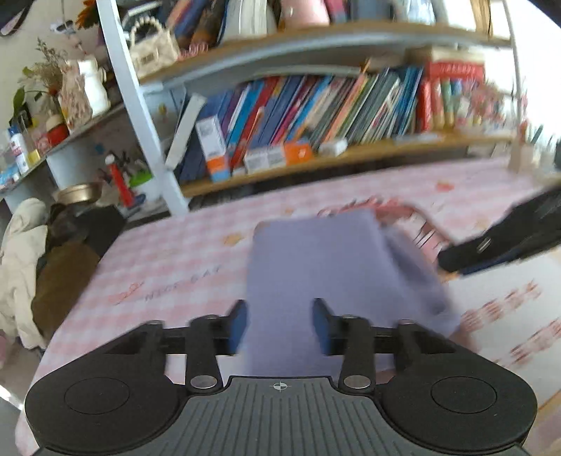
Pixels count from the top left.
is pixel [316, 207] closer than 20 centimetres to the camera
Write 1 for yes and 0 for no.

0

is pixel [91, 91] closer than 17 centimetres to the camera
Write 1 for yes and 0 for no.

0

is pixel [360, 24] closer than 16 centimetres to the camera
Write 1 for yes and 0 for no.

0

is pixel [482, 279] closer than 49 centimetres to the camera
Write 1 for yes and 0 for no.

1

is pixel [84, 292] closer than 29 centimetres to the camera
Write 1 for yes and 0 for no.

0

is pixel [237, 294] closer than 20 centimetres to the camera
Write 1 for yes and 0 for no.

0

Distance between pixel [360, 24] and pixel [316, 207] please
Give it in cm. Roughly is fine. Spell it out.

Thirty-eight centimetres.

distance pixel [91, 91] and pixel [84, 292]
Give it in cm. Roughly is fine. Spell it out.

Forty-three centimetres.

